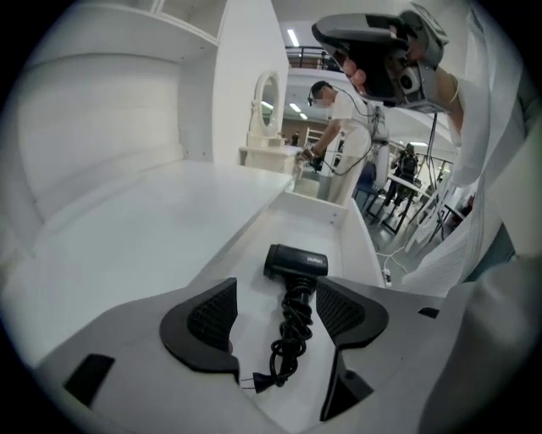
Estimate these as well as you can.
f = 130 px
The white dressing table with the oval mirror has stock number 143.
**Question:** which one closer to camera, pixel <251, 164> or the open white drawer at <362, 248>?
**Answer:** the open white drawer at <362, 248>

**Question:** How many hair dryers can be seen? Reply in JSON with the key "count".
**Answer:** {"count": 1}

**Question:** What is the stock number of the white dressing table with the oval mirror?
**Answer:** Its stock number is 143.

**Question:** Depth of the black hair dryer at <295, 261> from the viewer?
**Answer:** approximately 22.0 centimeters

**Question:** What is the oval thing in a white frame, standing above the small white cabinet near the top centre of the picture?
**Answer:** A mirror

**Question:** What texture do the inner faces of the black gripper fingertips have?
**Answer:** They are covered in fine ridges.

